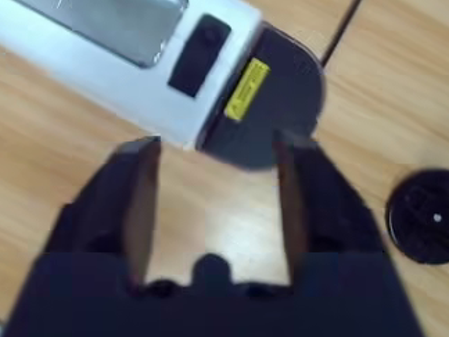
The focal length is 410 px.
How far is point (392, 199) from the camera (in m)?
0.470
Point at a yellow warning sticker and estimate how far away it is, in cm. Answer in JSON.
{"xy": [255, 72], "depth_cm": 29.3}
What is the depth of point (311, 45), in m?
0.462
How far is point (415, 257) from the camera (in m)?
0.469
